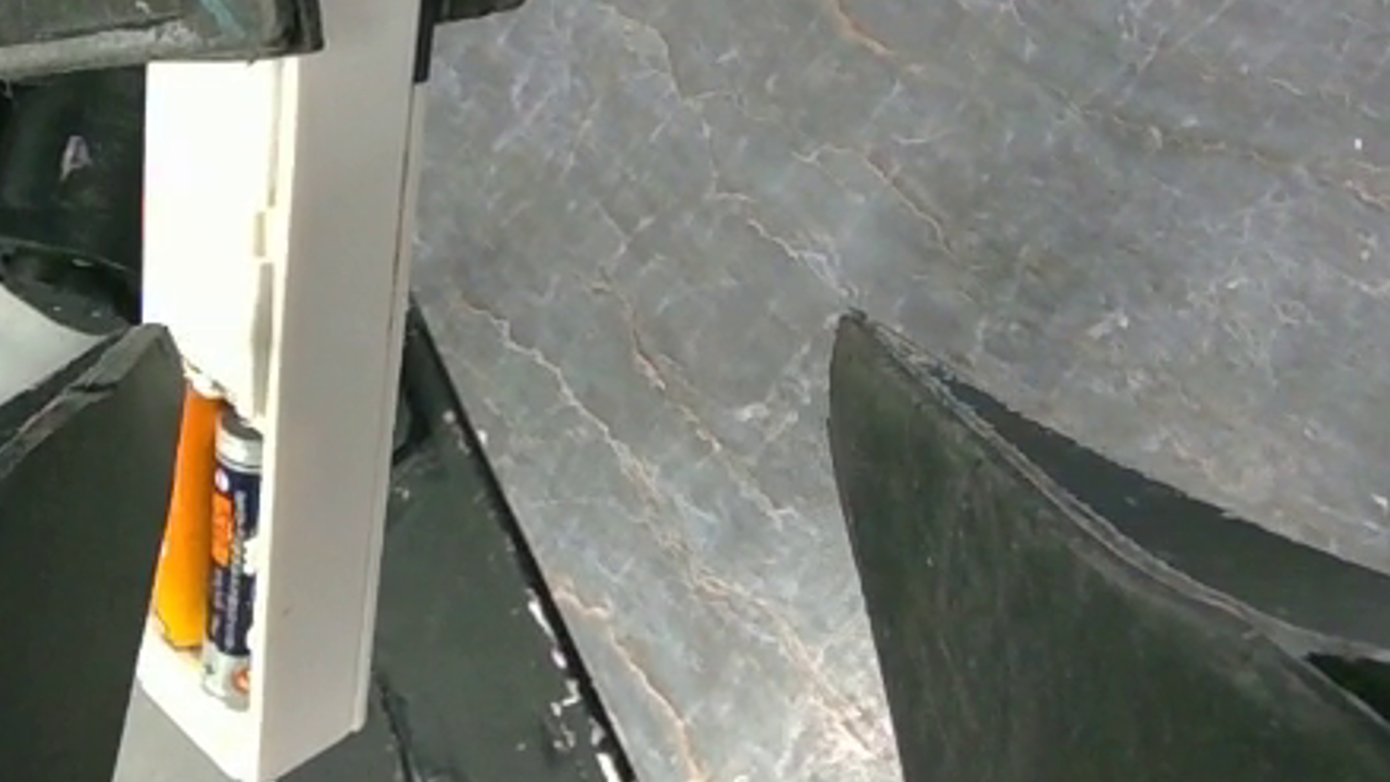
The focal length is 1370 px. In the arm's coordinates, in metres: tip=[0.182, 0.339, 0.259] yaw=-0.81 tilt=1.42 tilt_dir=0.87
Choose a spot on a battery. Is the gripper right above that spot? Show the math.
Battery: pixel (245, 451)
Going straight down, the gripper lands at: (1080, 670)
Gap right in the image ≈ -0.040 m
Gap up in the image ≈ -0.002 m
Image right, in the arm's axes = (cos(yaw), sin(yaw)) = (cos(-0.81), sin(-0.81)) = (0.689, -0.724)
Image up, in the arm's axes = (-sin(yaw), cos(yaw)) = (0.724, 0.689)
Move = gap right × image right + gap up × image up = -0.040 × (0.689, -0.724) + (-0.002) × (0.724, 0.689) = (-0.029, 0.028) m
Target = tip + move = (0.182, 0.339) + (-0.029, 0.028) = (0.153, 0.367) m
Length of the move = √((-0.029)² + 0.028²) = 0.040 m
Lined up (within 0.02 m)? 0.040 ≥ 0.02, so no
